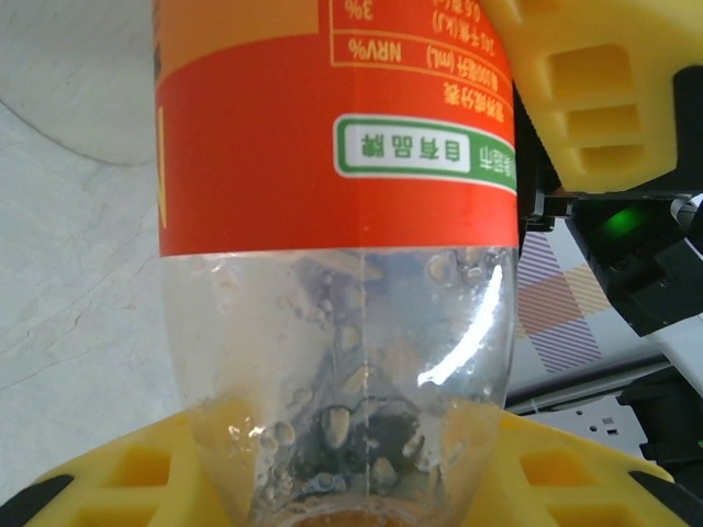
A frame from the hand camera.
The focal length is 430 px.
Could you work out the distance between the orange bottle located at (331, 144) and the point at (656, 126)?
Around 2.1 inches
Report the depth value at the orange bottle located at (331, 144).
Around 2.2 inches
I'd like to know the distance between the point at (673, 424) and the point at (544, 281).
Around 12.5 inches
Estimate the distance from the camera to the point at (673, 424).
Around 14.5 inches
